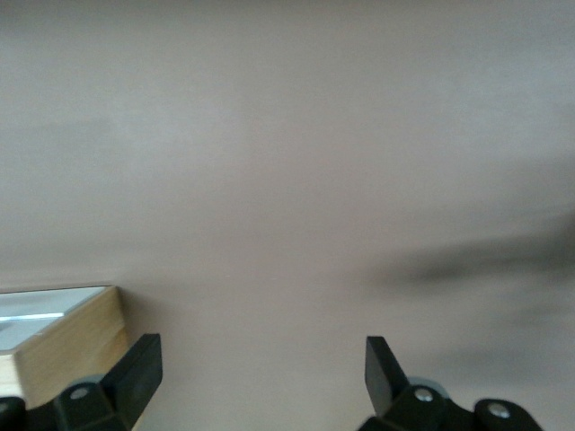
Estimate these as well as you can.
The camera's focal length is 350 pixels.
(1) Report the depth value at pixel (13, 118). Answer in inches.
Solution: 21.2
(2) Depth to pixel (113, 268), please. Answer in inches.
Solution: 22.6
(3) How far is pixel (167, 37) away from pixel (113, 268)? Answer in inches.
Solution: 14.6
(4) i need the depth for pixel (167, 37)
Answer in inches.
Solution: 19.7
(5) What is the distance between pixel (505, 276) and pixel (525, 347), measured point to point? Answer in inches.
Solution: 5.0
(6) For this image, determine the depth of pixel (468, 100). Answer in inches.
Solution: 19.3
(7) How far is pixel (468, 100) from pixel (13, 118)? Answer in inches.
Solution: 27.1
